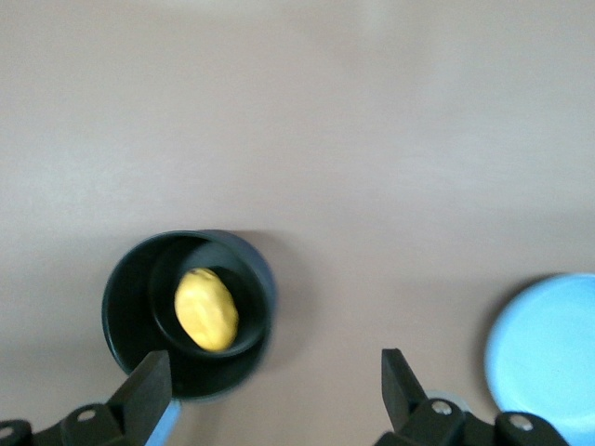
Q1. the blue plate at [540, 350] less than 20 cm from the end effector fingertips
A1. No

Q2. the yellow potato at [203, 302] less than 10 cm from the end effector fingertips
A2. No

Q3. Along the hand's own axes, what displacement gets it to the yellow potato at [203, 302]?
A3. Left by 8.9 cm; down by 4.7 cm; forward by 21.2 cm

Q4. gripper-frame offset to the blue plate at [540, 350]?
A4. Right by 28.8 cm; down by 11.2 cm; forward by 22.9 cm

